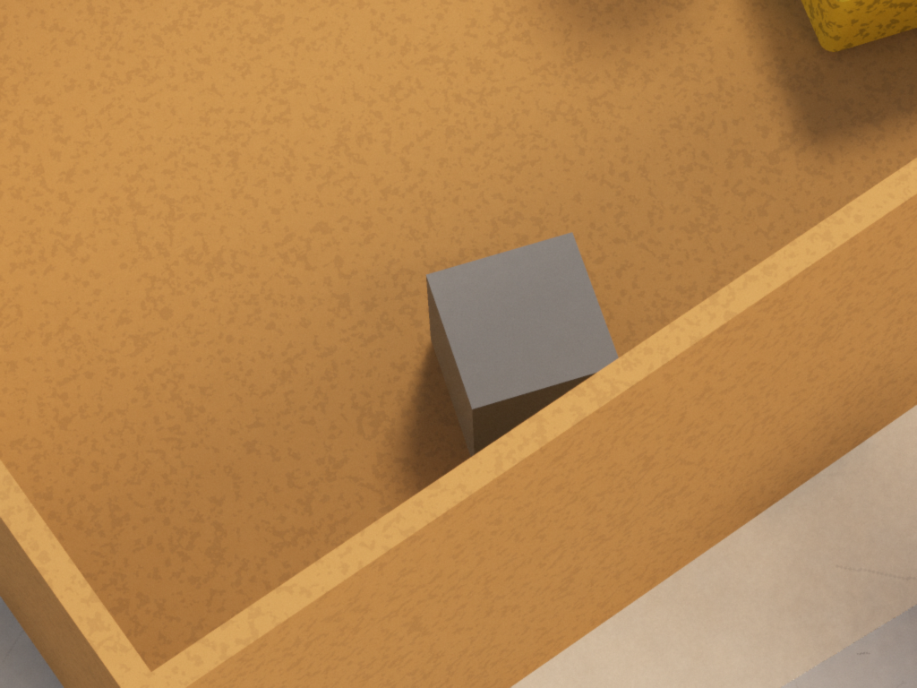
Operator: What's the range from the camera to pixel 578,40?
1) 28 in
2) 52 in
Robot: 1
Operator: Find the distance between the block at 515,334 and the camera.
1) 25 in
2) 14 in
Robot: 1
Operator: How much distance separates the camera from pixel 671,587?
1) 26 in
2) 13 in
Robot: 1
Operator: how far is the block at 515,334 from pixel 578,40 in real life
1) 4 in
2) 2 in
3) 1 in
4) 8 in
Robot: 1
